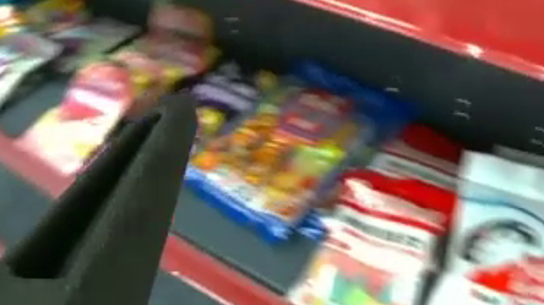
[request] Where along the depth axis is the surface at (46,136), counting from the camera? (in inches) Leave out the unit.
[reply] 32.0
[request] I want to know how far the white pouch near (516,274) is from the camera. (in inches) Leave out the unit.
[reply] 20.5
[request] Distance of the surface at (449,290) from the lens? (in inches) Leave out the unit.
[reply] 21.2
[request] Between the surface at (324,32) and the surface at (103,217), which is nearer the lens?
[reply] surface at (103,217)
